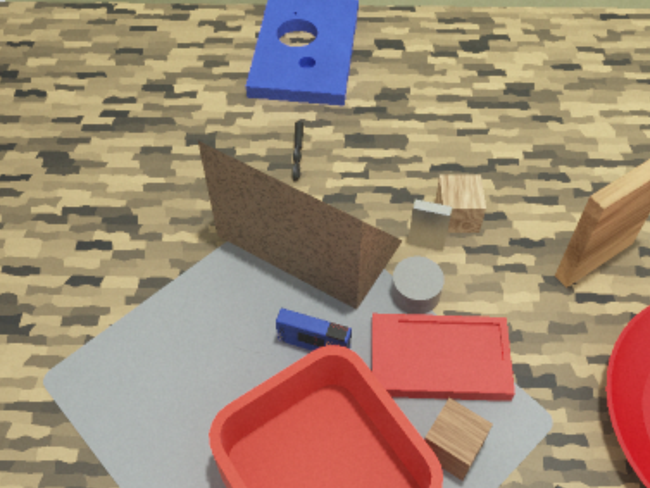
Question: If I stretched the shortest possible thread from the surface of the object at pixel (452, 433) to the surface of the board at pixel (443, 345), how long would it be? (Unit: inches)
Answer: 0.6

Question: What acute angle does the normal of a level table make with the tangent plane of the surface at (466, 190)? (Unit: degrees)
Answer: 90

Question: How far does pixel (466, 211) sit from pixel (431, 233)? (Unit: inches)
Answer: 1.5

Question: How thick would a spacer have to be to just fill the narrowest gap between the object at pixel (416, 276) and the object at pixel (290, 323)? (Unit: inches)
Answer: 2.3

